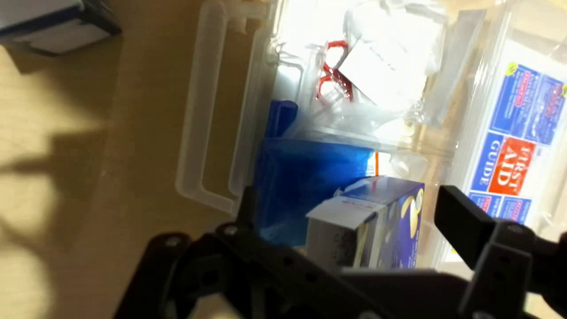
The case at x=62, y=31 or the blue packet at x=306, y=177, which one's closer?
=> The case.
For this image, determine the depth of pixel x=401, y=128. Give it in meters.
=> ~0.283m.
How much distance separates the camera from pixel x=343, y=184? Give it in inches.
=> ~10.5in.
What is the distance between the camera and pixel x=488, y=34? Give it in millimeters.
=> ~266mm.
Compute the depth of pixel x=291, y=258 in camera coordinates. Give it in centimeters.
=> ~9.2cm.
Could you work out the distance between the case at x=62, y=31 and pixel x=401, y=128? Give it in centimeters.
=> ~25.2cm.
